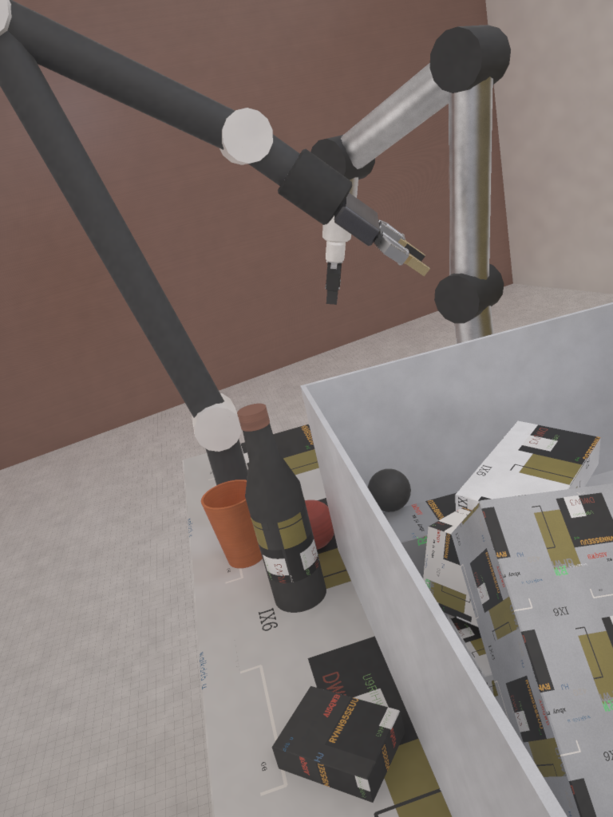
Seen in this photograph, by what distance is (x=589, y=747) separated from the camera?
1.091 feet

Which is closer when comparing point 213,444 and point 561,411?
point 561,411

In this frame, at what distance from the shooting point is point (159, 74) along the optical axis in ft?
2.520

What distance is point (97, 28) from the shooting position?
324.7 centimetres

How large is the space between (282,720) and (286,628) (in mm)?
120

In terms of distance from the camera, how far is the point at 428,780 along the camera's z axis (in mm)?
497

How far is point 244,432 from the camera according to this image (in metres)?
0.654

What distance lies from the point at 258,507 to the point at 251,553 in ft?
0.519

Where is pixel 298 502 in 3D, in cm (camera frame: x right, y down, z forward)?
(-0.8, 9.7, 67.6)

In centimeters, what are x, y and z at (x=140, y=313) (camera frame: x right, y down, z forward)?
(-20.9, -11.9, 81.8)

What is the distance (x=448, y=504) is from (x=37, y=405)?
10.756 feet

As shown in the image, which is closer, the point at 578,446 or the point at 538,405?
the point at 578,446

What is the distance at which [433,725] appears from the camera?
44.3cm

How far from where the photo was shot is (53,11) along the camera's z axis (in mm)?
3147

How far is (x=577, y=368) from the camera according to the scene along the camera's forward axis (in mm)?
773

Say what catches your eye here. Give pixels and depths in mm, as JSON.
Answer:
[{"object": "cup", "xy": [232, 522], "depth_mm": 777}, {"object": "ball", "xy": [389, 489], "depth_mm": 687}]

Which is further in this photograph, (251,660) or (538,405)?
(538,405)

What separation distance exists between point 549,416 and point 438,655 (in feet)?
1.635
